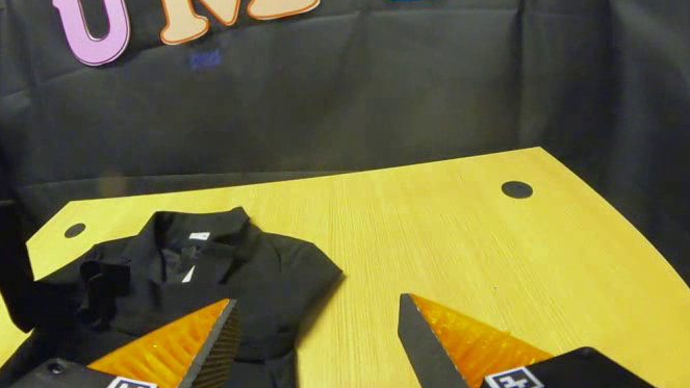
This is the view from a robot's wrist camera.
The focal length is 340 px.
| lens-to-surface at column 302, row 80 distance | 652 mm. |
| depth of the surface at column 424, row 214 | 504 mm. |
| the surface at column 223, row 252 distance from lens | 425 mm. |
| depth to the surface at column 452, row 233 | 453 mm. |
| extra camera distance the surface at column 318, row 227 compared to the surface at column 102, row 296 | 180 mm. |
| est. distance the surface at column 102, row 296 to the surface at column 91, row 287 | 22 mm. |
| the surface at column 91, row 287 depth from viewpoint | 317 mm. |
